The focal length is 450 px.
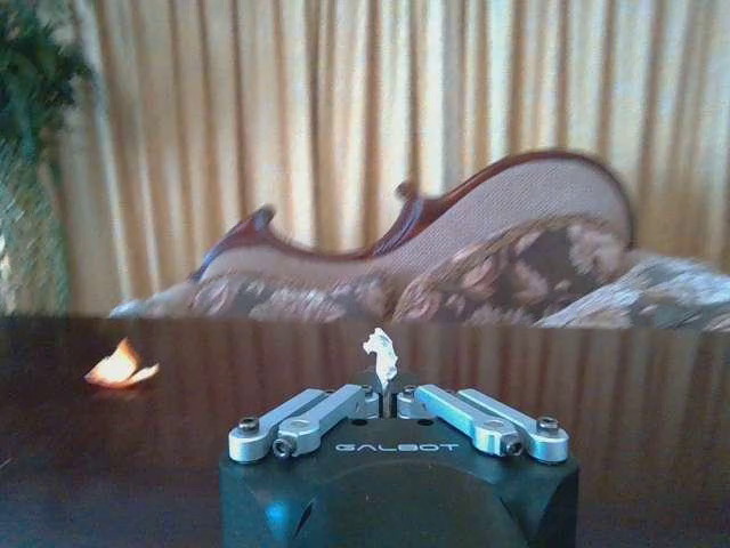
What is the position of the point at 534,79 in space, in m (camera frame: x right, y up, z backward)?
(0.803, 0.910, -2.046)

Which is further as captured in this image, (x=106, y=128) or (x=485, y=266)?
(x=106, y=128)

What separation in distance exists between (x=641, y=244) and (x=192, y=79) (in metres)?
2.337

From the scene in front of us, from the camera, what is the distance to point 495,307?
4.577 feet

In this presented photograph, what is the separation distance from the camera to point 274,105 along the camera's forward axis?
221.5 cm

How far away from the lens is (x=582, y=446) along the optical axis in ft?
0.966

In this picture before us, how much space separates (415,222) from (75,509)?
1545 mm

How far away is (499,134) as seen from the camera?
2.094 metres

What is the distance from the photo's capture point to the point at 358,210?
2249mm

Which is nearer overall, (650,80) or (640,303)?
(640,303)

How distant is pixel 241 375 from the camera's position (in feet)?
1.364

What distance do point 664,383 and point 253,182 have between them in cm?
217.9

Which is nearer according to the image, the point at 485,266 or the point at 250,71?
the point at 485,266

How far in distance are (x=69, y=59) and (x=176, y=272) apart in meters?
1.107

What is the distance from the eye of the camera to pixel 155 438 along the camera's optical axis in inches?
12.47

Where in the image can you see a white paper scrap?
(380,352)

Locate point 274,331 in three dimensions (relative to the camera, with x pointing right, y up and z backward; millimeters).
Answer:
(-101, -65, -527)

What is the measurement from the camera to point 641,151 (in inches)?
79.11
